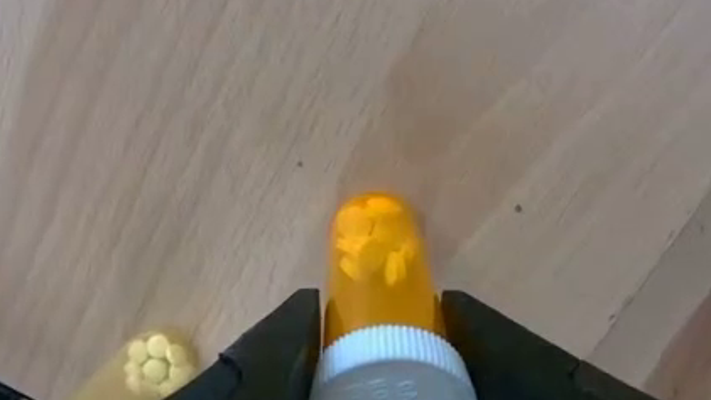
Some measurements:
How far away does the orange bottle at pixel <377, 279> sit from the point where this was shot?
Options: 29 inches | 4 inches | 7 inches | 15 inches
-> 4 inches
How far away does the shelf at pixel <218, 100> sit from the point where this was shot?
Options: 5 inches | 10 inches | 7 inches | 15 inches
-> 5 inches
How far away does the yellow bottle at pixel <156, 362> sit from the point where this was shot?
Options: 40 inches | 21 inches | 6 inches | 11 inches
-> 6 inches
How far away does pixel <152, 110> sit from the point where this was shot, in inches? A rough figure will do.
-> 5 inches
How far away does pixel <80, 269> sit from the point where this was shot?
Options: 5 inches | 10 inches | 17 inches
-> 5 inches
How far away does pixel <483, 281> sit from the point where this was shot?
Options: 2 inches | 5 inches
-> 5 inches
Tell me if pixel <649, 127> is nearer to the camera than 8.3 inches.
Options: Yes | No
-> Yes
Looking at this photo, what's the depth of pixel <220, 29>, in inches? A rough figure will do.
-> 5 inches
